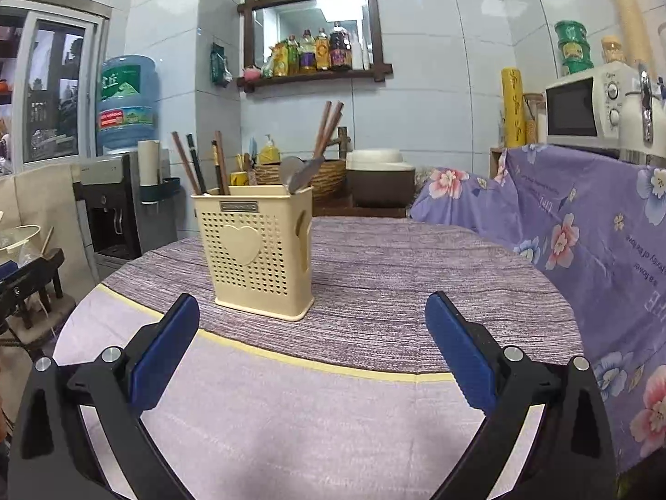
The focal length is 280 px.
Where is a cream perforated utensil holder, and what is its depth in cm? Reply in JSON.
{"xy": [256, 231], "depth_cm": 30.9}
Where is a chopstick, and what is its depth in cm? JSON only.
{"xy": [202, 186], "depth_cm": 34.5}
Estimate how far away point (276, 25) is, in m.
1.263
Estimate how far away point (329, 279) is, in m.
0.431
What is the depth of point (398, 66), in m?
1.183
